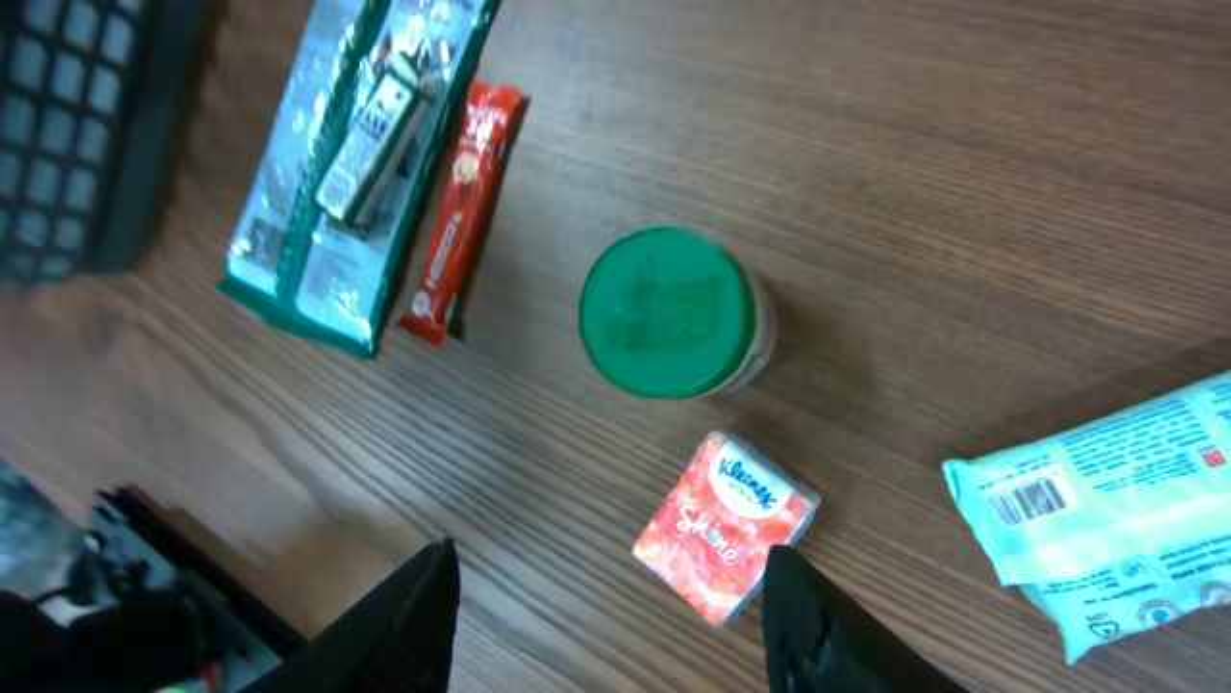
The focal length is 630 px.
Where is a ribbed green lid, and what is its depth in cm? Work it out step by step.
Location: (668, 308)
Edge pixels: (579, 312), (754, 312)
Size in the image = 754 - 579 = 175 px
True size: about 6.7 cm
Distance from the camera = focal length * true size / size in the image = 630 * 6.7 / 175 = 24.1 cm
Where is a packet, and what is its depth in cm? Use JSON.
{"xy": [1097, 507], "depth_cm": 22.5}
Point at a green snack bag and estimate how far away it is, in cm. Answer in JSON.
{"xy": [314, 260], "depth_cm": 40.0}
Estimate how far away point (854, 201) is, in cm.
28.6
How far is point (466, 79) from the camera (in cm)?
37.2
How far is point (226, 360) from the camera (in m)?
0.453
